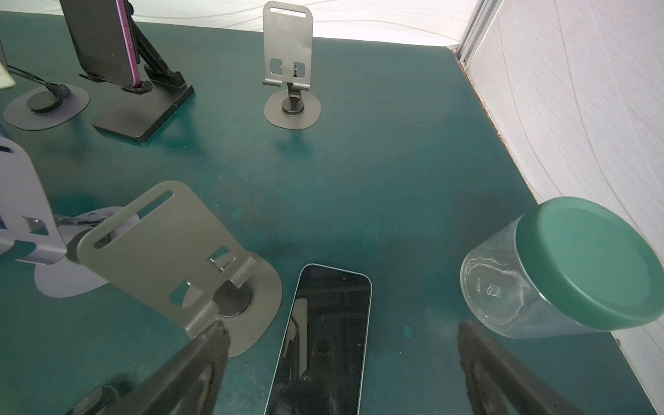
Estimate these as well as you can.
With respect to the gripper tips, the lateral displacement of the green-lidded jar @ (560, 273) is 137 mm to the right.
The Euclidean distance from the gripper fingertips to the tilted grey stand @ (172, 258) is 115 mm.
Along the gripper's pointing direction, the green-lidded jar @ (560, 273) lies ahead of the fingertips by 47 mm.
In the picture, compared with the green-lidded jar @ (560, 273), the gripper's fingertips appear lower.
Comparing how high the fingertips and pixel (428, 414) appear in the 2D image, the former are higher.
